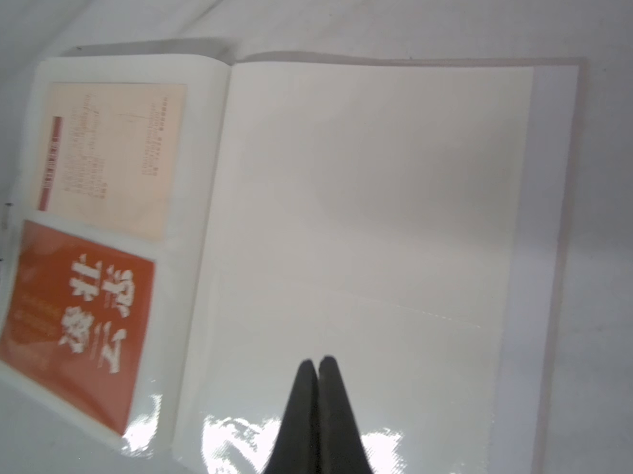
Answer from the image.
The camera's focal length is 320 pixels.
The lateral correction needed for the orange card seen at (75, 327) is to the left.
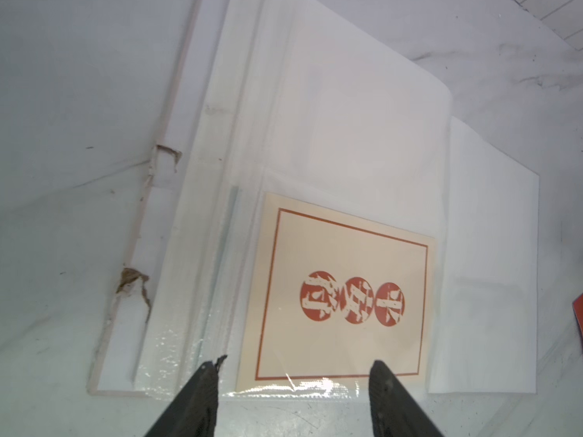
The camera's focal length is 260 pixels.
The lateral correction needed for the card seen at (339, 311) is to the right.
